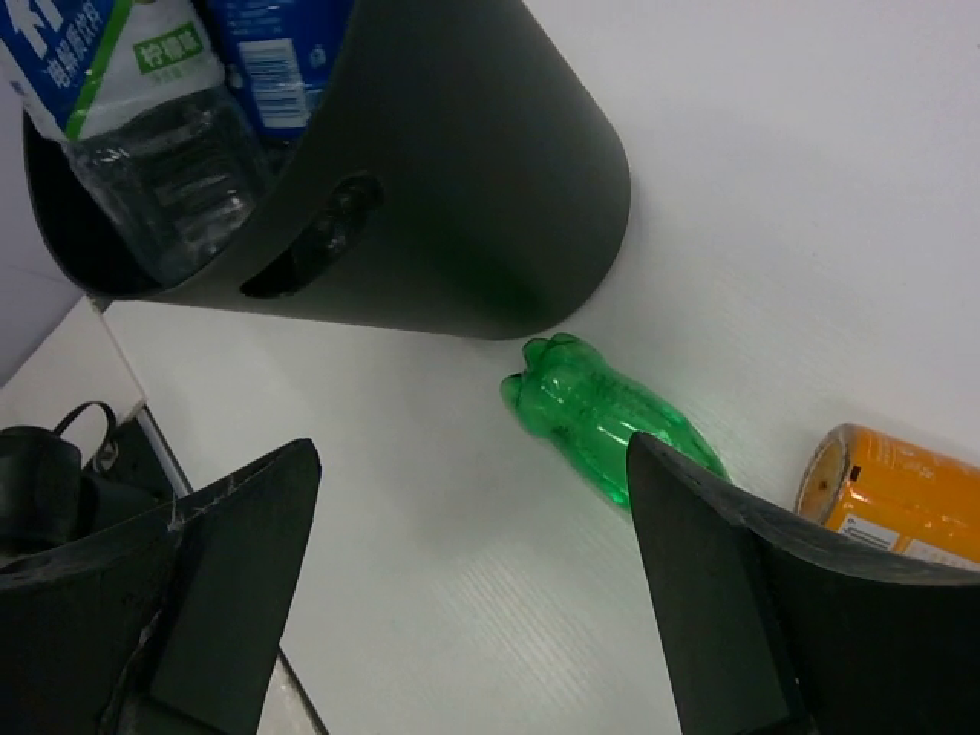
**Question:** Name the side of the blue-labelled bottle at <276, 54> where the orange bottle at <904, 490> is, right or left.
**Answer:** Right.

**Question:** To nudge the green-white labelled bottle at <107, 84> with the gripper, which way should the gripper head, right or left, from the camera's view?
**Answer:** Left.

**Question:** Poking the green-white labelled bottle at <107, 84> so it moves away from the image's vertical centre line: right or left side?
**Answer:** Right.

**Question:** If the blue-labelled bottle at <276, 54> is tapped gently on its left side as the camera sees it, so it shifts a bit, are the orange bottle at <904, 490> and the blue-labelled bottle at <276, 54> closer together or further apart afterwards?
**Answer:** Closer together.

